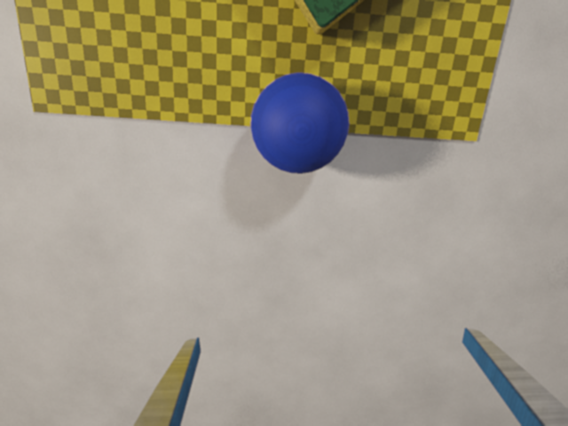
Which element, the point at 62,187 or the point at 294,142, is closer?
the point at 294,142

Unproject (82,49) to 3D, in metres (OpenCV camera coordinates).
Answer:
(-0.125, -0.102, 0.215)

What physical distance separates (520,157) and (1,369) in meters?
0.449

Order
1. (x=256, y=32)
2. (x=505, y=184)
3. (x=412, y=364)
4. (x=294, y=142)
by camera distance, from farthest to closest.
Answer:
(x=412, y=364) > (x=505, y=184) > (x=256, y=32) > (x=294, y=142)

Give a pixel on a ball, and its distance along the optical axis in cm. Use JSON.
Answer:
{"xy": [299, 123], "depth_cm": 17.4}

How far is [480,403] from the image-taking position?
311 millimetres

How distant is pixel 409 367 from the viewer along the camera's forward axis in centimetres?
29.8

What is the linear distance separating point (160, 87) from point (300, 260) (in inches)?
6.10

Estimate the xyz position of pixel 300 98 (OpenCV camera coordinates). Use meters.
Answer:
(0.008, -0.058, 0.174)

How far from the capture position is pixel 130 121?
231mm

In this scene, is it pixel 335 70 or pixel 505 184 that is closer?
pixel 335 70

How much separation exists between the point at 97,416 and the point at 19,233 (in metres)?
0.184

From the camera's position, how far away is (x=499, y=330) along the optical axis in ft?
0.934

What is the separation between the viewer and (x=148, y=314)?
0.924 ft

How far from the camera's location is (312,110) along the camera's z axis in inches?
6.85

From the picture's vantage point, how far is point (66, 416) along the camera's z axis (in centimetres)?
31.9

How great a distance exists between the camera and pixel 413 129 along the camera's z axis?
230 millimetres

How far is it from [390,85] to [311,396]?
0.264 meters
